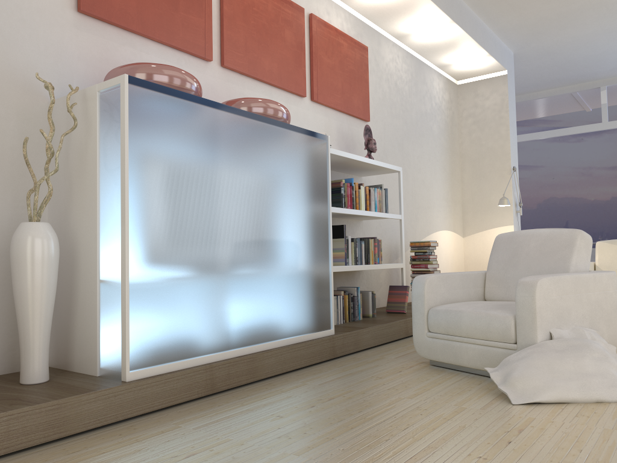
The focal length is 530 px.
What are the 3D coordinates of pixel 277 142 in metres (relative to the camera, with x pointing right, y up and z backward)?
(-0.19, 0.55, -3.31)

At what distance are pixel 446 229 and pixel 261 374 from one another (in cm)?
474

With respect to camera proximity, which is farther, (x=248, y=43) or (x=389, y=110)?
(x=389, y=110)

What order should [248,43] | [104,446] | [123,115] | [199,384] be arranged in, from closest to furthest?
[104,446], [123,115], [199,384], [248,43]

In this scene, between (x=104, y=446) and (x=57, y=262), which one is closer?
(x=104, y=446)

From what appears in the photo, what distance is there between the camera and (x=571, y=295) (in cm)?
294

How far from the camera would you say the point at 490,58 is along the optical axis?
22.8 feet

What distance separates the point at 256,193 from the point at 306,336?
1.00 meters

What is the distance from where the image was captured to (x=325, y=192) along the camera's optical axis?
3.71m

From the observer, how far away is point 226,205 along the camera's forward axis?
293cm

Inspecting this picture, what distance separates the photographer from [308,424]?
2248mm

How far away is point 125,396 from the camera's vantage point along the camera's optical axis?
233 centimetres

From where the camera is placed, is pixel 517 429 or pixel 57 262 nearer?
pixel 517 429

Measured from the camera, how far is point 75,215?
266 centimetres

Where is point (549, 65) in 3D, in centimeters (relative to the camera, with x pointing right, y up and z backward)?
(371, 255, -822)

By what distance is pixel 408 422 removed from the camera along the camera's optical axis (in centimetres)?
223

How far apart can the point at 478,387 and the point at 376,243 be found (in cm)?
215

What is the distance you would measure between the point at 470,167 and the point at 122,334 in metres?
6.28

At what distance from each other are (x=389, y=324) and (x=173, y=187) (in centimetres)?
233

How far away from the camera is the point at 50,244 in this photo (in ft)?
7.92

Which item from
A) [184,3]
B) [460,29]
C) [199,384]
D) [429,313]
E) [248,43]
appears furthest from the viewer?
[460,29]

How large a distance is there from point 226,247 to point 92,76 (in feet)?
4.15

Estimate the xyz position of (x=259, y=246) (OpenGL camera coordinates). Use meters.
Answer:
(-0.29, -0.09, -3.13)
